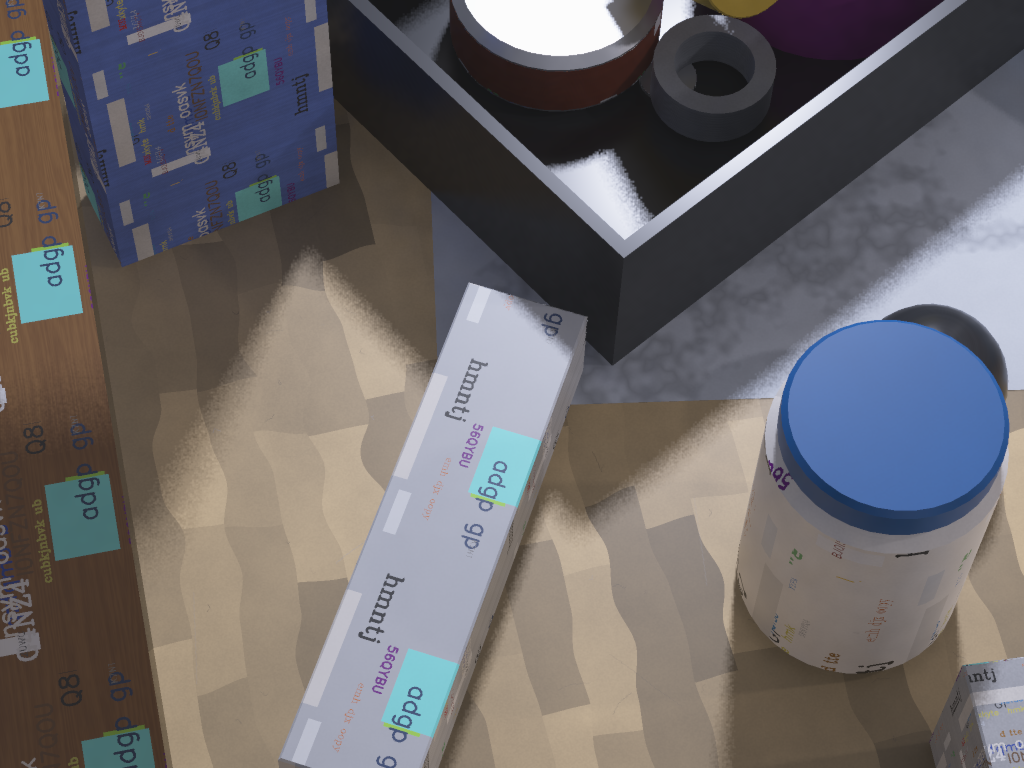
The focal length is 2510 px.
depth at the jar at 871,495 = 30.9 inches
depth at the surface at 131,173 = 36.1 inches
depth at the surface at 701,244 = 36.4 inches
depth at the surface at 469,125 = 36.1 inches
depth at the surface at 39,621 = 61.3 inches
depth at the surface at 974,571 = 35.7 inches
